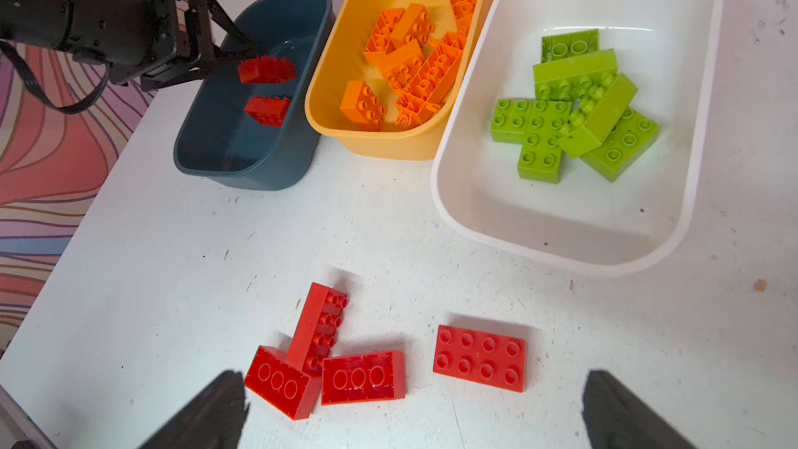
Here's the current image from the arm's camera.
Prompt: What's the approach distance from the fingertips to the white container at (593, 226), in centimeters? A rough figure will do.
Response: The white container at (593, 226) is 17 cm ahead.

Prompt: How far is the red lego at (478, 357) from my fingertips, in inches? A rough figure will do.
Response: About 7 in.

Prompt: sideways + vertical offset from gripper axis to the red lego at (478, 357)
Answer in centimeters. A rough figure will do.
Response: It's 5 cm right and 13 cm down in the gripper's frame.

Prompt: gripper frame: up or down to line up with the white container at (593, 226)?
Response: Shift down.

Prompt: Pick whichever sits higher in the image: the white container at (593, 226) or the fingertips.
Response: The white container at (593, 226) is higher in the image.

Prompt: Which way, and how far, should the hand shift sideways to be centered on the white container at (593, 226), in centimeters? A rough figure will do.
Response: It comes to 14 cm right.

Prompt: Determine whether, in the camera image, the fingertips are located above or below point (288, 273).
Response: In the camera image, the fingertips are below point (288, 273).

